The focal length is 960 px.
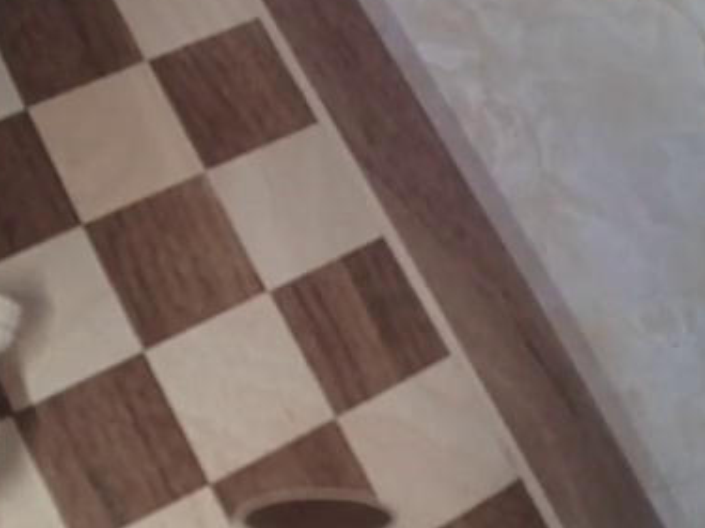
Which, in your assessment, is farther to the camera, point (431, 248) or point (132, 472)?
point (431, 248)

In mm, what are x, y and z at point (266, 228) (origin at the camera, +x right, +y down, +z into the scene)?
(-19, -8, 210)

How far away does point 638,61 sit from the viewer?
0.903ft

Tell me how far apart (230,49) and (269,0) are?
0.02 meters

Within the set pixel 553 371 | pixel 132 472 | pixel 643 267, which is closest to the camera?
pixel 132 472

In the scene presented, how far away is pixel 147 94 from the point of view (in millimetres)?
213

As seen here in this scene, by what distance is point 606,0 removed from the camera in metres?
0.28

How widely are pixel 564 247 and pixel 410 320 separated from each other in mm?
62

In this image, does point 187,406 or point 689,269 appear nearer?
point 187,406

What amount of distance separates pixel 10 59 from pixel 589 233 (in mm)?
155

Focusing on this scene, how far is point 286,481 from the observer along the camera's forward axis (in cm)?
19.6

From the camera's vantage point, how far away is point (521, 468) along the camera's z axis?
208 millimetres

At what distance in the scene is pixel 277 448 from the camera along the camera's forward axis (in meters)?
0.20

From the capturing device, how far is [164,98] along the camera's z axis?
8.42 inches

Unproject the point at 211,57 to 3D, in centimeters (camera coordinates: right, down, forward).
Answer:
(-3.3, -4.8, 21.9)

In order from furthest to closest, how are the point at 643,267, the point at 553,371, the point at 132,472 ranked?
the point at 643,267 > the point at 553,371 > the point at 132,472

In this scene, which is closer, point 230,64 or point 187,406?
point 187,406

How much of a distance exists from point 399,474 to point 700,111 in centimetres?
14.9

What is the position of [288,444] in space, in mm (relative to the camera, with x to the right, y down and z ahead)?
(-13, 38, 198)

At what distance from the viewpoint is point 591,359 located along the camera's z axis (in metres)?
0.24

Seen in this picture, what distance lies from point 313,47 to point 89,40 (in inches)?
2.09

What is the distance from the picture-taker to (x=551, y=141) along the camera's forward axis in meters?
0.26

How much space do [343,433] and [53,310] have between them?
0.216 ft
